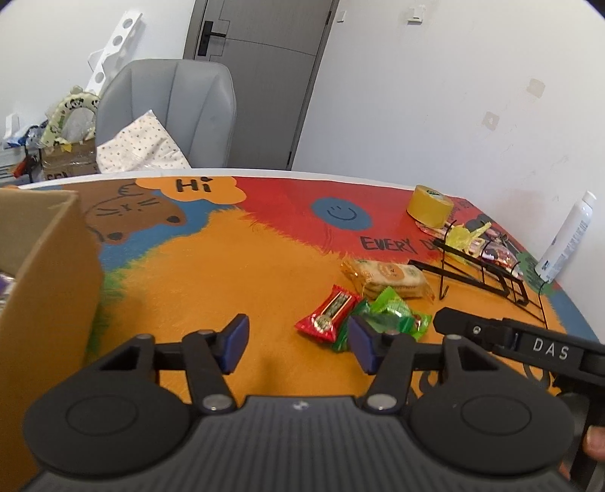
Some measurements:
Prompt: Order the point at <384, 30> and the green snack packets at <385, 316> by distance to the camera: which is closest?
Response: The green snack packets at <385, 316>.

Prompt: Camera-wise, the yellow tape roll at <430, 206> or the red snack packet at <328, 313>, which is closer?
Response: The red snack packet.

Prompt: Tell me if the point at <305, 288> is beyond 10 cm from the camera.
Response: Yep.

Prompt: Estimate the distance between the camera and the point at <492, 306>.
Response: Approx. 32.7 cm.

